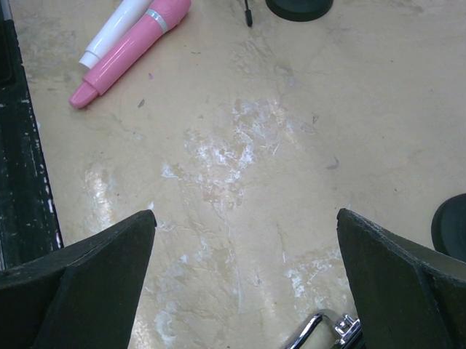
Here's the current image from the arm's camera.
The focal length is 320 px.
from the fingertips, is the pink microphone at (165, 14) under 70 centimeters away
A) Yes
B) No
A)
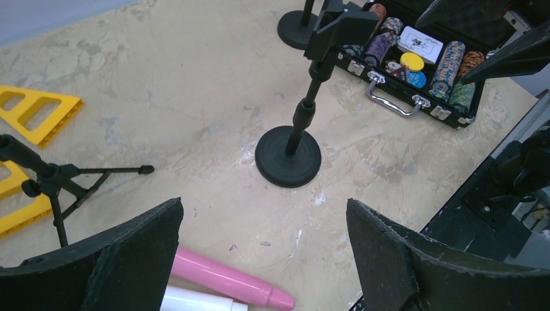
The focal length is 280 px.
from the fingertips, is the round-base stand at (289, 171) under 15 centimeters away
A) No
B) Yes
A)
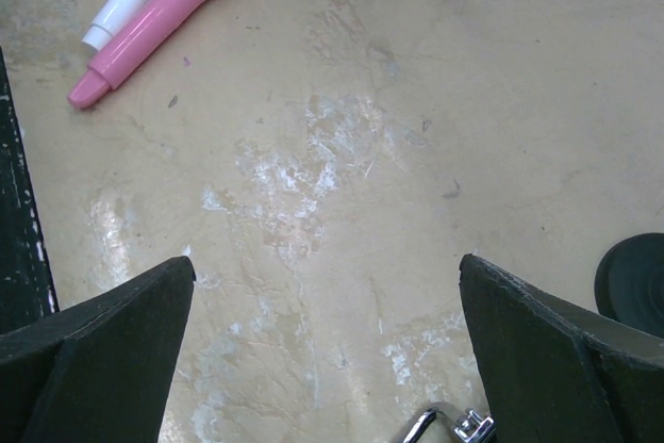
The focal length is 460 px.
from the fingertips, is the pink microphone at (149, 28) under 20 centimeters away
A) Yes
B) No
B)
